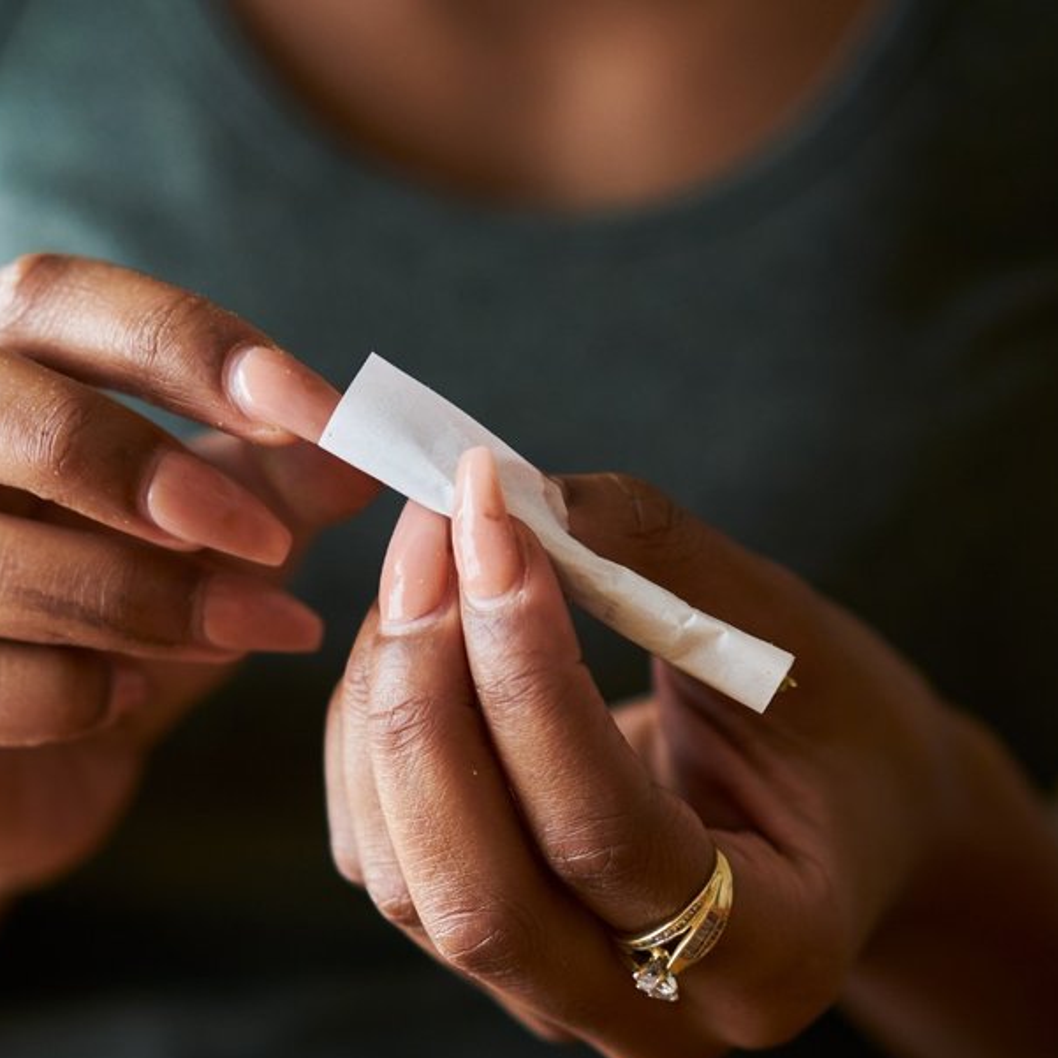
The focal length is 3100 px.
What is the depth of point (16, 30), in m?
0.61
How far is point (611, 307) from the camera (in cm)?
60.8
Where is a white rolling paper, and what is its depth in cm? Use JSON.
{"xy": [599, 587], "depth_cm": 43.0}
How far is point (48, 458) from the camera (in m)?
0.42
